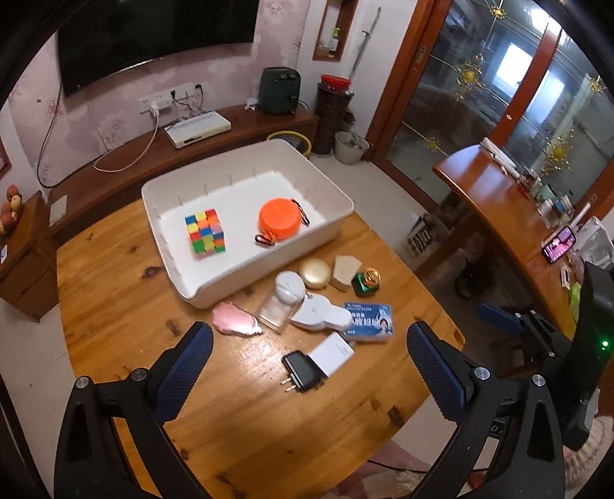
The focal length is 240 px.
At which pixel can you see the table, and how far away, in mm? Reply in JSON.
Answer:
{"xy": [114, 307], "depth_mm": 293}

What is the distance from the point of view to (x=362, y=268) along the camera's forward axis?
43.2cm

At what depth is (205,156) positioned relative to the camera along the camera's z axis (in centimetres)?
105.4

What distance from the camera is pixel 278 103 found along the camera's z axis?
47.23 inches

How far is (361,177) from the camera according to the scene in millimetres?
1670

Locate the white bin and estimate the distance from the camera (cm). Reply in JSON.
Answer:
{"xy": [240, 268], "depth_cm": 29.6}

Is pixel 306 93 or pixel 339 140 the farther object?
pixel 339 140

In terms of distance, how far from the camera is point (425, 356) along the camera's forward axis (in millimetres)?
85

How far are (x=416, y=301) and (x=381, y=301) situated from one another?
3.11 inches

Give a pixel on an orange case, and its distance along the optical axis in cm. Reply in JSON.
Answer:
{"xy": [278, 223], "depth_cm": 39.9}

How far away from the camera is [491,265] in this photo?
1.088 m

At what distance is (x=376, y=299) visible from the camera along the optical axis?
402 millimetres

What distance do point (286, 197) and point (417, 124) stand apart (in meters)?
1.419

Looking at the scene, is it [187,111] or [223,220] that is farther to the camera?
[187,111]

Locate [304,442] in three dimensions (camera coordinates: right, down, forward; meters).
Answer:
(-0.005, 0.260, 0.256)

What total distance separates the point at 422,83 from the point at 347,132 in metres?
0.724

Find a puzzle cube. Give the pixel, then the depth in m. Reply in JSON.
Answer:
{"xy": [205, 234], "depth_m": 0.341}

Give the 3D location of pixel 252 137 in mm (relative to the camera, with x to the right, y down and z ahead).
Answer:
(-307, -664, 1175)

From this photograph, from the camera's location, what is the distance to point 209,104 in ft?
3.809

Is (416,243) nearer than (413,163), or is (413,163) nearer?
(416,243)

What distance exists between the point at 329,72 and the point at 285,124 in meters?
0.680
